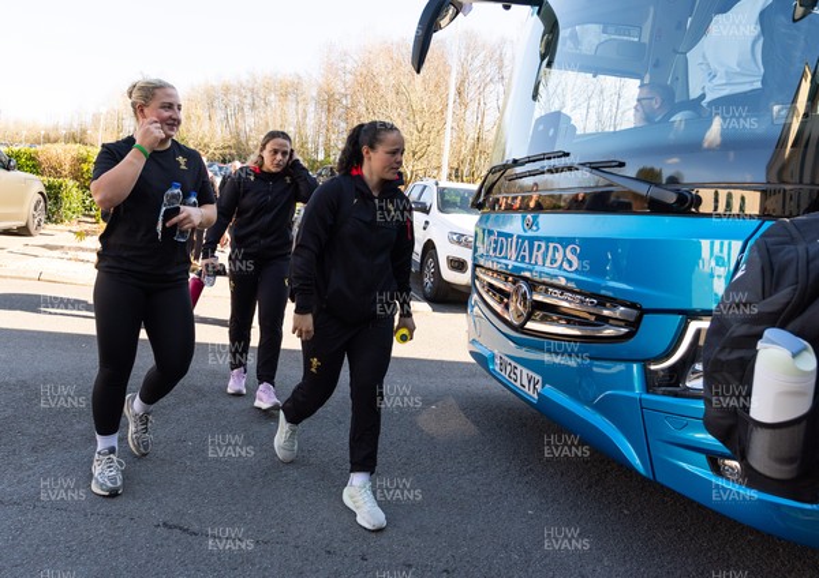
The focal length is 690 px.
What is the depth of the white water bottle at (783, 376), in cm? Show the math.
Edges: (784, 330), (773, 424)
True size ≈ 20.1 cm
Apparent size = √((784 - 773)² + (424 - 330)²) = 95 px
Depth = focal length · true size / apparent size = 690 · 20.1 / 95 = 146.0 cm
